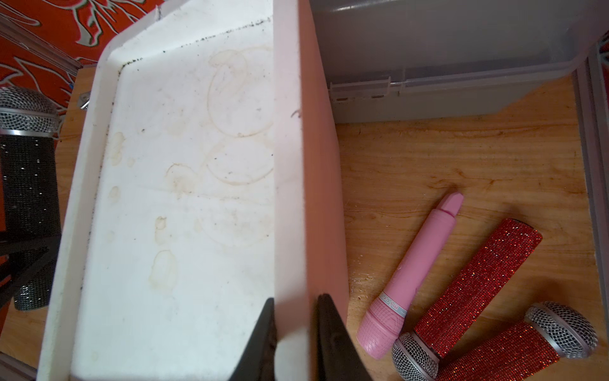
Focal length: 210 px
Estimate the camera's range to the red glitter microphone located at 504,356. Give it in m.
0.248 meters.
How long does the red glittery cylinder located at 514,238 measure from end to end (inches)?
7.2 inches.
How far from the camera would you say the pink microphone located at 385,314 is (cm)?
27.9 centimeters.
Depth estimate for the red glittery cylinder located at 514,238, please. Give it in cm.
26.1 centimeters.
